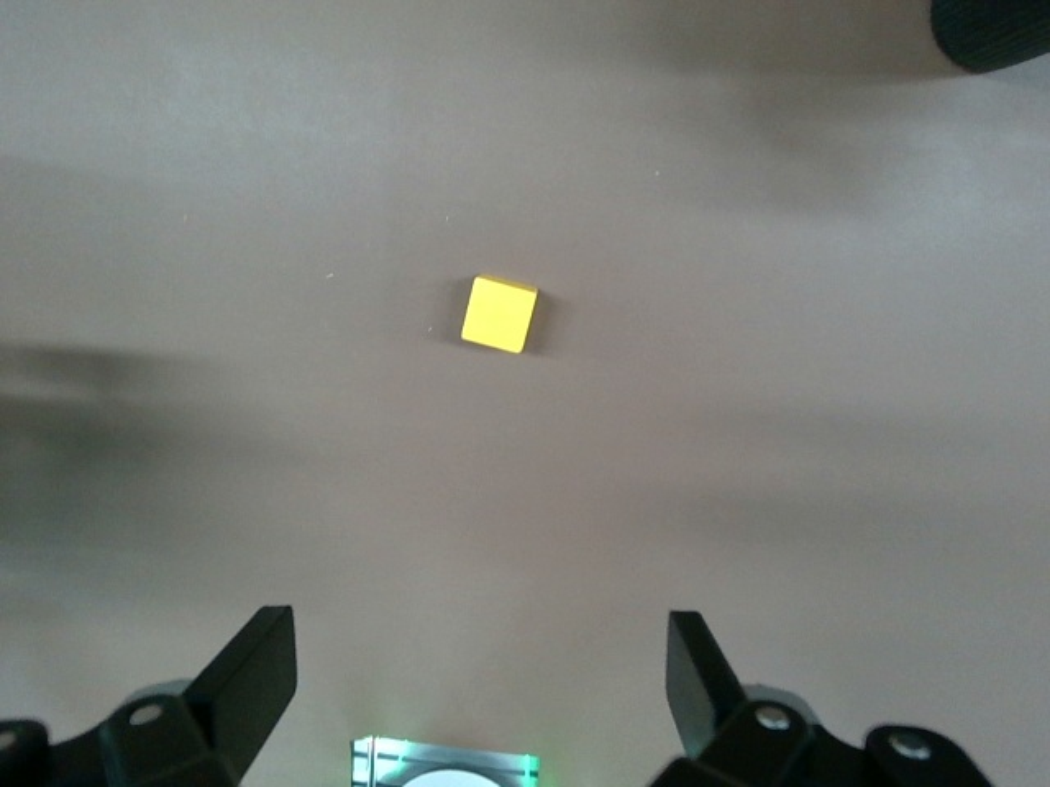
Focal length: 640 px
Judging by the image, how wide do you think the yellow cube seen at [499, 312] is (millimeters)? 48mm
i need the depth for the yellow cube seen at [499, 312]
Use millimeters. 495mm
